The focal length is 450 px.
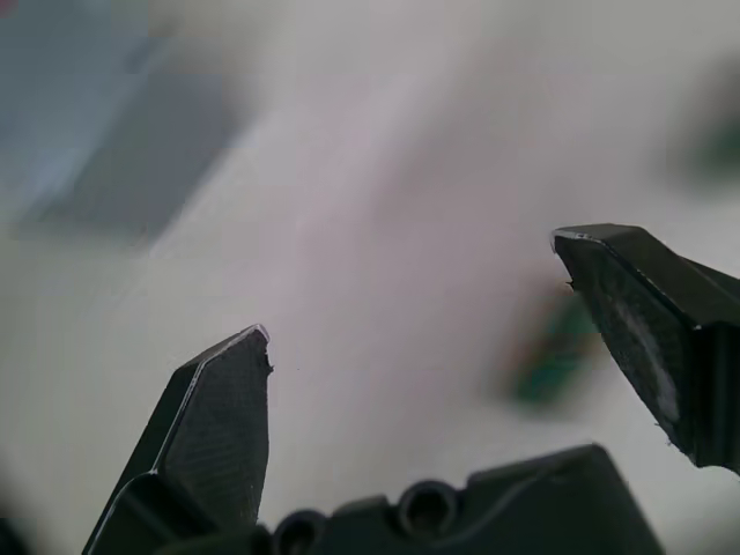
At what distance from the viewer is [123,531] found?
0.060 metres

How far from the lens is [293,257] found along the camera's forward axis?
166 millimetres

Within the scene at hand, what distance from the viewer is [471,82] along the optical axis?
6.55 inches

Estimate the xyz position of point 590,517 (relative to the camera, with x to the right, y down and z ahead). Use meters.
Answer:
(0.022, 0.024, 0.045)

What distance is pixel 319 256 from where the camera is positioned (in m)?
0.165

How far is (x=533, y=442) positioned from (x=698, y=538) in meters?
0.056

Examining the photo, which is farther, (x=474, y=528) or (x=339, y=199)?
(x=339, y=199)

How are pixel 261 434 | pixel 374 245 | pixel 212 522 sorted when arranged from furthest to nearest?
pixel 374 245 > pixel 261 434 > pixel 212 522

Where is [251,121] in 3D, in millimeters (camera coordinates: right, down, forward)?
(-44, -57, 171)

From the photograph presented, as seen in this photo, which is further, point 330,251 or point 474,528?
point 330,251

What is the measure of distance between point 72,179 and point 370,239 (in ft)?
0.372

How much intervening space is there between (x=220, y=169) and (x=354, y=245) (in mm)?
58

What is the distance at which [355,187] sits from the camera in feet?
0.548

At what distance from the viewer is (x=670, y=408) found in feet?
0.234

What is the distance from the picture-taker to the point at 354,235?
0.165m

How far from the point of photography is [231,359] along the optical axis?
0.305 feet

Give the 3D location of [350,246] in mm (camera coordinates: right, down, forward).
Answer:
(-7, -10, 165)

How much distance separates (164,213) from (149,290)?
0.029 m

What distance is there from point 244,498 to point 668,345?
0.238 ft

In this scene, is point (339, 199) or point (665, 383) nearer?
point (665, 383)

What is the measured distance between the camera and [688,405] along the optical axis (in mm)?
66

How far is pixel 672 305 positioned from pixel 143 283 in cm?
16.3

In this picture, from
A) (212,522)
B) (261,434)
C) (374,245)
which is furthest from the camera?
(374,245)
